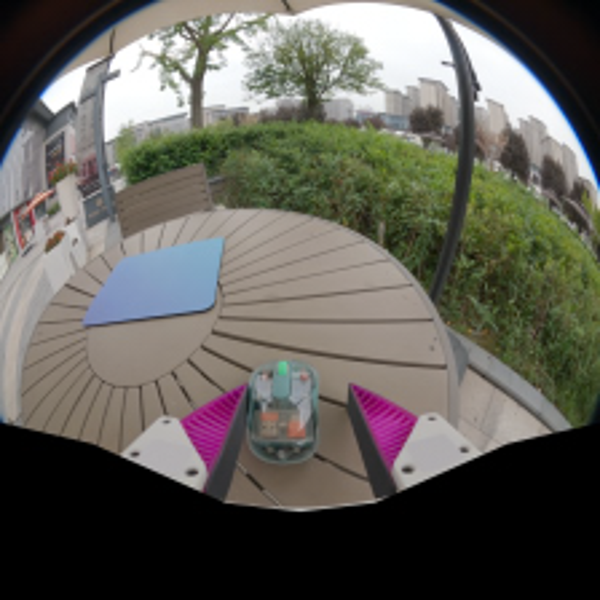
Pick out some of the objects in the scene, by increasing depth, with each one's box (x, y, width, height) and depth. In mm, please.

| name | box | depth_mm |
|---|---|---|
| blue mouse pad | [83, 238, 142, 89] | 338 |
| brown wooden chair | [115, 163, 99, 75] | 844 |

